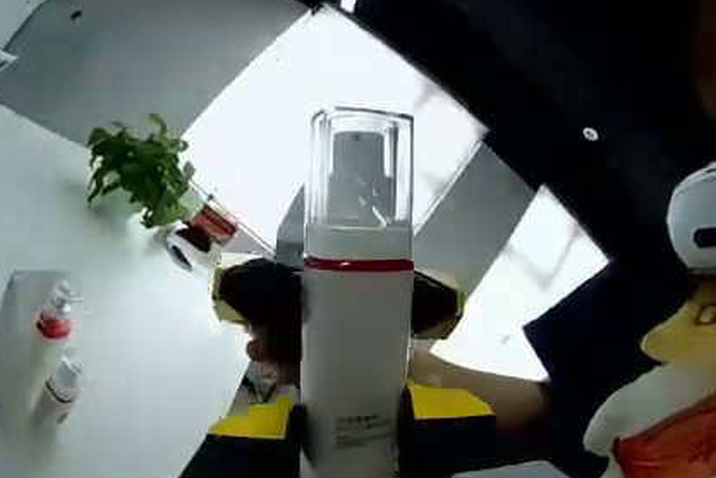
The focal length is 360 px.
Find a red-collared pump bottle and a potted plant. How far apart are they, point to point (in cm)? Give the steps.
Red-collared pump bottle: pixel (359, 267), depth ~ 9.4 cm
Potted plant: pixel (134, 171), depth ~ 90.0 cm
Gap in the image plane ~ 60.1 cm
Depth gap = 90.0 - 9.4 = 80.6 cm
Straight-line distance = sqrt(gap in the image plane**2 + depth gap**2) = sqrt(60.1**2 + 80.6**2) = 100.5 cm
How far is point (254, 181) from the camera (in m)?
2.58
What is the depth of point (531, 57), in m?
2.10
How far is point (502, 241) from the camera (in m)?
2.74
